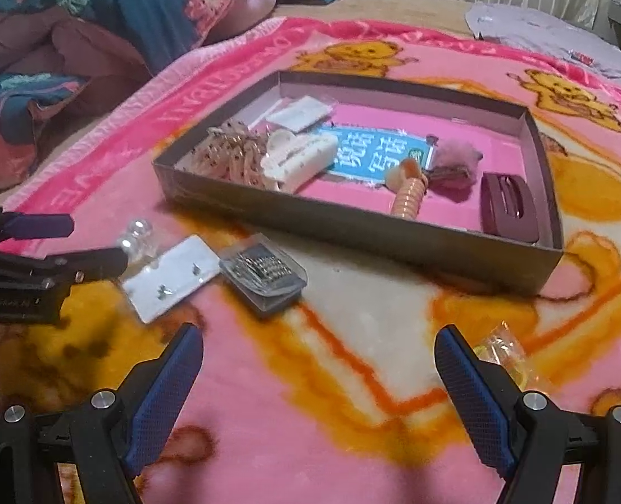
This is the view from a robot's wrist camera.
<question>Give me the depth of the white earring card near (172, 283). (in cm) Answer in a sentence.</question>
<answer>I'd say 20.3 cm.</answer>
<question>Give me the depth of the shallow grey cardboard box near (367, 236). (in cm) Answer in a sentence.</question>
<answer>I'd say 20.8 cm.</answer>
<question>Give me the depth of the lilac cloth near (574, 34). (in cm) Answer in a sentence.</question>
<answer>I'd say 83.9 cm.</answer>
